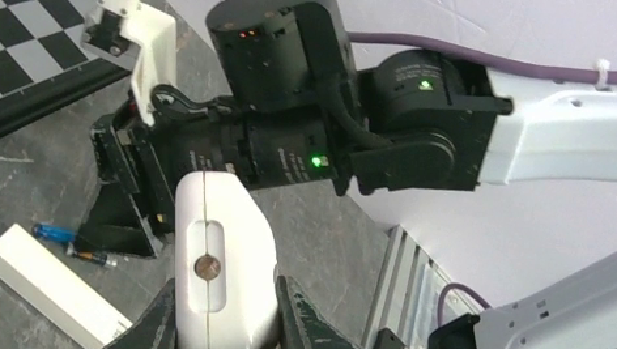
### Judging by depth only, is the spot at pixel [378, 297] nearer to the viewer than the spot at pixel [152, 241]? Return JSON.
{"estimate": false}

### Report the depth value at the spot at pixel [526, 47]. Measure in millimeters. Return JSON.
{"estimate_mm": 686}

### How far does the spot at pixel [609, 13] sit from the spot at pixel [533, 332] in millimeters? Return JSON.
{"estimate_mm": 371}

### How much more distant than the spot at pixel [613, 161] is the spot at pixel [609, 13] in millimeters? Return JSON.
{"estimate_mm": 308}

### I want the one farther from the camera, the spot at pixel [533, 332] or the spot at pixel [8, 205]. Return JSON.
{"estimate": "spot at pixel [533, 332]"}

